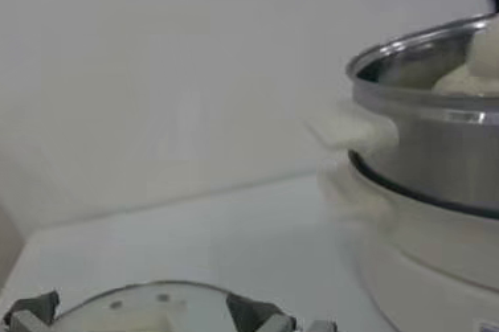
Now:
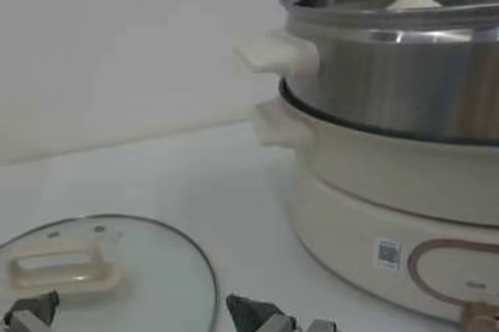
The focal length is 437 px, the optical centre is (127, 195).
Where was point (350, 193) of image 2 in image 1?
[439, 270]
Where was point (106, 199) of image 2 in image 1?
[166, 263]
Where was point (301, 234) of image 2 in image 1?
[381, 306]
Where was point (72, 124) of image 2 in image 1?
[127, 185]
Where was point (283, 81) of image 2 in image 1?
[354, 151]
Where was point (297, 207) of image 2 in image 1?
[374, 277]
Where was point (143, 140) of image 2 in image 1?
[199, 198]
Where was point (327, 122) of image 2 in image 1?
[410, 198]
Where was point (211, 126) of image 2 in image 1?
[267, 182]
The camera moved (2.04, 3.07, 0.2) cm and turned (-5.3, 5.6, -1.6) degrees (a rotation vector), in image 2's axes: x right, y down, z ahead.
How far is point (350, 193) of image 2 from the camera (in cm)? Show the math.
Same point in image 1: (439, 270)
Lens distortion: small
Corrected for the turn = (439, 270) rotated by (5.3, -5.6, 1.6) degrees = (374, 233)
Parallax in y = 233 - 193 = 40 px
Pixels from centre = 233 - 195 = 38 px
Depth = (focal length · move down - pixels from centre · move ahead) / parallax = (437 · 3.07 - 38 · 0.2) / 40 = (1341.59 - 7.6) / 40 = 1333.99 / 40 = 33.3 cm
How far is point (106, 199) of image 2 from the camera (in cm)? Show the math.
Same point in image 1: (166, 263)
Lens distortion: small
Corrected for the turn = (166, 263) rotated by (5.3, -5.6, 1.6) degrees = (122, 222)
Parallax in y = 222 - 199 = 23 px
Pixels from centre = 222 - 195 = 27 px
Depth = (focal length · move down - pixels from centre · move ahead) / parallax = (437 · 3.07 - 27 · 0.2) / 23 = (1341.59 - 5.4) / 23 = 1336.19 / 23 = 58.1 cm
